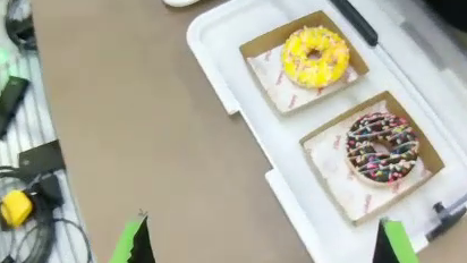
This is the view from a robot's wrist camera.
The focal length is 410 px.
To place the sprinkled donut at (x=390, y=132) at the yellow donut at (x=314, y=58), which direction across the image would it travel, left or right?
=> left
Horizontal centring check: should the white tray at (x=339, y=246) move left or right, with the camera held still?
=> left
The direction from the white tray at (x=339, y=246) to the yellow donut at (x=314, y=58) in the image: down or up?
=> up
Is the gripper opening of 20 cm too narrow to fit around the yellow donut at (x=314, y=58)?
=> Nope
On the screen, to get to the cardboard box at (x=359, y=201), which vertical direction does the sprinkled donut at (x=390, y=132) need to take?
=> down
